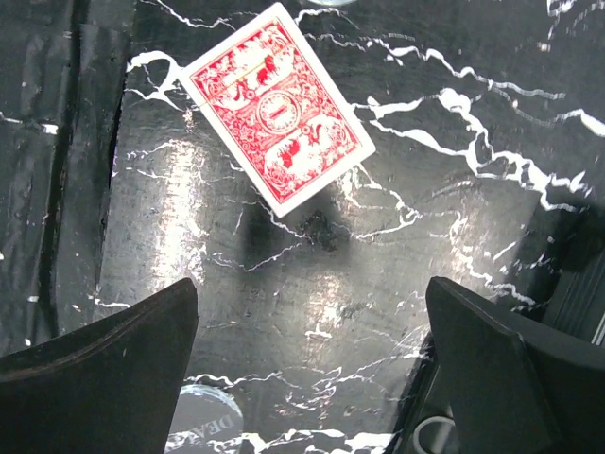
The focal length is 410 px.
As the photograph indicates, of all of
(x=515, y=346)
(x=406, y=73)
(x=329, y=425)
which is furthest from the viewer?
(x=329, y=425)

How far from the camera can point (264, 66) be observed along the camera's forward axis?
21.2cm

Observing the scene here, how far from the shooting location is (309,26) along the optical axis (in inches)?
8.96

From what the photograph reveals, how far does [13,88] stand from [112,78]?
0.05 meters

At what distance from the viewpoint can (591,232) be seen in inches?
9.13

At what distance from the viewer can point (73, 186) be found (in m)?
0.24

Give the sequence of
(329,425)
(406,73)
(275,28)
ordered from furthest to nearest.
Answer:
(329,425)
(406,73)
(275,28)

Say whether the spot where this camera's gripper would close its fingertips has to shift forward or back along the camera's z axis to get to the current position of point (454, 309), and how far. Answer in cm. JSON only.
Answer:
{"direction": "back", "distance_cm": 3.3}

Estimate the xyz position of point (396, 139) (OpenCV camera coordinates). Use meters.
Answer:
(0.055, -0.051, 0.239)

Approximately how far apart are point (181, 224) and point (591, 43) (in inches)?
10.51

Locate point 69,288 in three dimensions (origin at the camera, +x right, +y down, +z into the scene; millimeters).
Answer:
(-140, 37, 251)

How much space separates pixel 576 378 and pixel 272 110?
184mm

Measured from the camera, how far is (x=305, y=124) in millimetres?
217

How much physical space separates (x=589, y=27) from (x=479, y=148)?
9.8 centimetres

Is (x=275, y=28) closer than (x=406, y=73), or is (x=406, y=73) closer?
(x=275, y=28)

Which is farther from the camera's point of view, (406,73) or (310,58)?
(406,73)

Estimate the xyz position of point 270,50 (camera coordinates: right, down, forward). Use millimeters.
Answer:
(-16, -90, 211)

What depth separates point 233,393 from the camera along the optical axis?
0.25 m

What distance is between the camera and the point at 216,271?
0.792 ft

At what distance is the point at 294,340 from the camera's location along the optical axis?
25.0 centimetres

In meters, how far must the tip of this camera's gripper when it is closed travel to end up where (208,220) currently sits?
0.10

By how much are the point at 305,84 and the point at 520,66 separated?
13.2cm

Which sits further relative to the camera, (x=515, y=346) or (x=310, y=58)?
(x=310, y=58)

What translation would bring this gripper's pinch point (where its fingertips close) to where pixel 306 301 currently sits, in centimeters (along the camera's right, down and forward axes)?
(0.5, 2.6, 9.8)

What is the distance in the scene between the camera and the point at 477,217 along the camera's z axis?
248mm

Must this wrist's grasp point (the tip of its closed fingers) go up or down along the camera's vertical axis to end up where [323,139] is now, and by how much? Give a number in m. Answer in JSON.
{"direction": "up", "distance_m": 0.065}

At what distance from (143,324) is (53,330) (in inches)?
7.34
